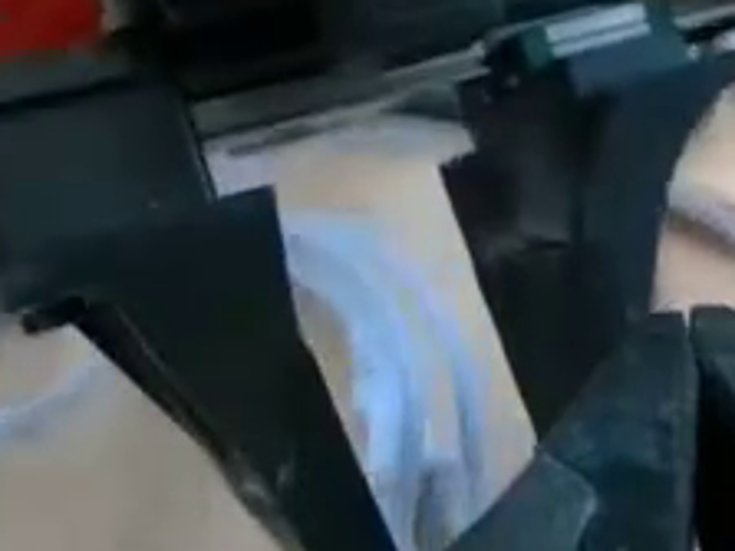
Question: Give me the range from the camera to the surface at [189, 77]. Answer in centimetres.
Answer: Its depth is about 13.5 centimetres.

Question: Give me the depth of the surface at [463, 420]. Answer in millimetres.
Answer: Looks like 244 millimetres.

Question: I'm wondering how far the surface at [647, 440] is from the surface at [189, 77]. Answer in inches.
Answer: Around 3.2 inches.

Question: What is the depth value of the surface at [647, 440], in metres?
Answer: Estimated at 0.075 metres.

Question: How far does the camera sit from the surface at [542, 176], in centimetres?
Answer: Depth: 16.1 centimetres.

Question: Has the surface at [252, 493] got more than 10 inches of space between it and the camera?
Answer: No.

